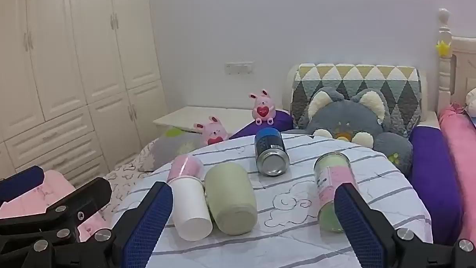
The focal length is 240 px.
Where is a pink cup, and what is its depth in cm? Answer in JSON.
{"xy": [185, 164], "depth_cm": 45.1}
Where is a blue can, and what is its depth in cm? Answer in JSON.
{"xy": [272, 160], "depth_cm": 46.0}
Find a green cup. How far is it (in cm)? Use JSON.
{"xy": [229, 192], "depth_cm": 33.8}
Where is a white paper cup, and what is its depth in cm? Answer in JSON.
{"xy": [190, 213], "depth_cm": 31.3}
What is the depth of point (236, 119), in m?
1.604
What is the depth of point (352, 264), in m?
0.244
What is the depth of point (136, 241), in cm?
7.6
